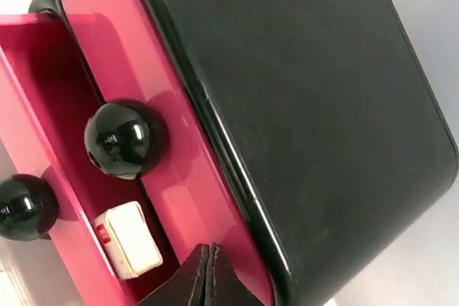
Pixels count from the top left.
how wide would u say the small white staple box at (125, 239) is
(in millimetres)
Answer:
20
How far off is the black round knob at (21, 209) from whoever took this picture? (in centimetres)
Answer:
16.5
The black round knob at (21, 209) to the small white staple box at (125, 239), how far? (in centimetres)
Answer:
4.8
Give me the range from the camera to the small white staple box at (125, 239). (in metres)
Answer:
0.162
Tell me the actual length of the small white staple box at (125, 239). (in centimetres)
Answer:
3.0
